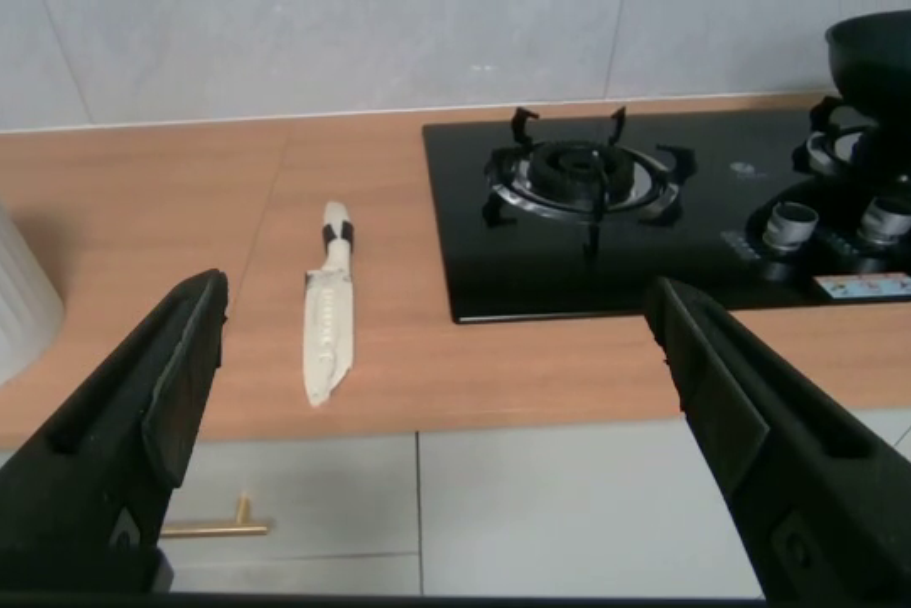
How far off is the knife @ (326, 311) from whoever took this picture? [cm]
46.4 cm, roughly.
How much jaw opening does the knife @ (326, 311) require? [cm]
It measures about 4.3 cm.
